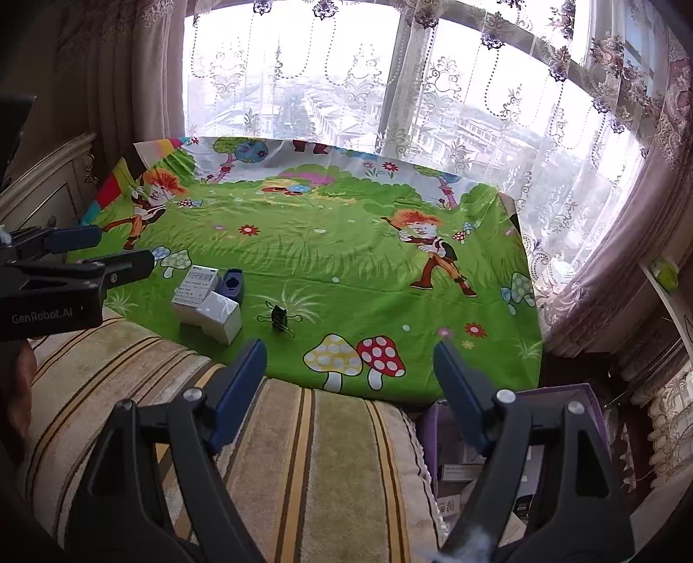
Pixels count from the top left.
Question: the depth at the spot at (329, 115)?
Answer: Around 67.8 centimeters

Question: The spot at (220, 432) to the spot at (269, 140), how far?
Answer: Around 77.2 centimeters

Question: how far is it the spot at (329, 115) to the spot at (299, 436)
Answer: Around 76.5 centimeters

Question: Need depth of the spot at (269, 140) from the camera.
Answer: Around 68.1 centimeters

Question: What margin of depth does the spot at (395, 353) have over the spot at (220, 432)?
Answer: Around 24.2 centimeters

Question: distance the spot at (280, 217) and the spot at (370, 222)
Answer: Around 17.5 centimeters

